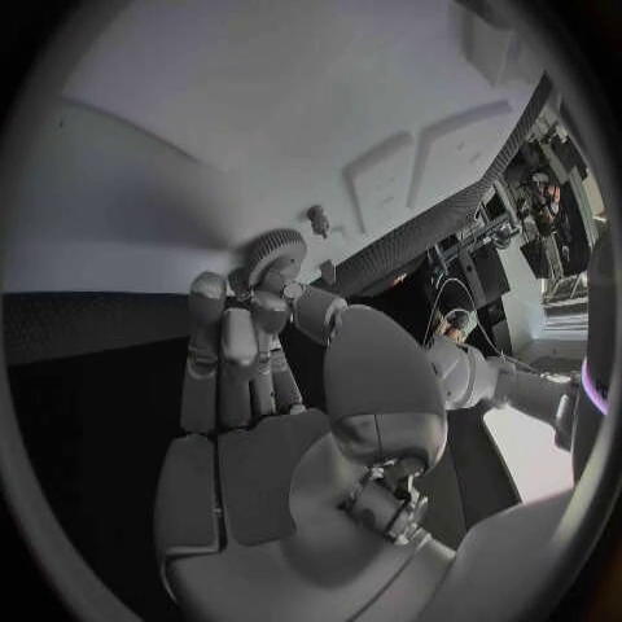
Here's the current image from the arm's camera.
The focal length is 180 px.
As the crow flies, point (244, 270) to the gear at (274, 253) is 4.1 cm.
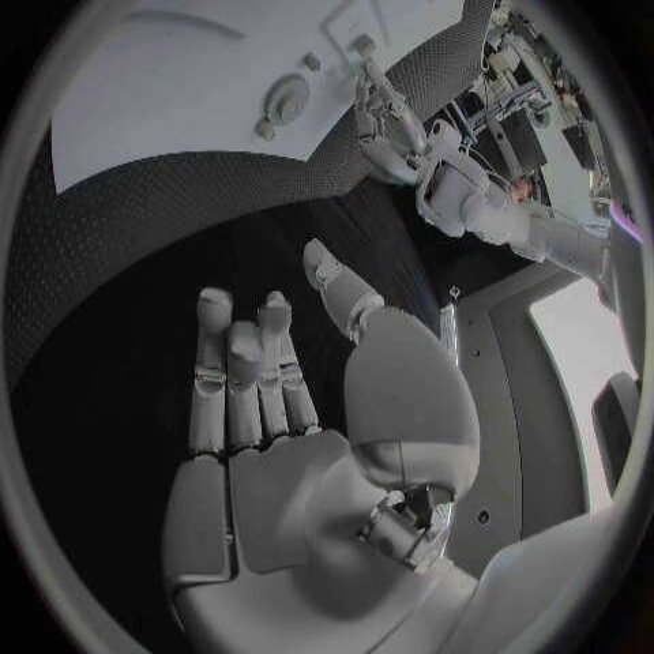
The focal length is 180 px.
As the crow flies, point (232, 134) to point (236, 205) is 14.9 cm.
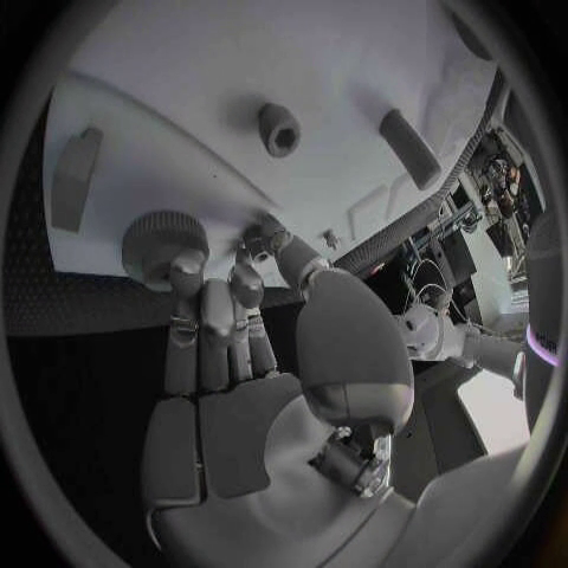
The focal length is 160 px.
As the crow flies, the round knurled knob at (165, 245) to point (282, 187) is 7.2 cm.
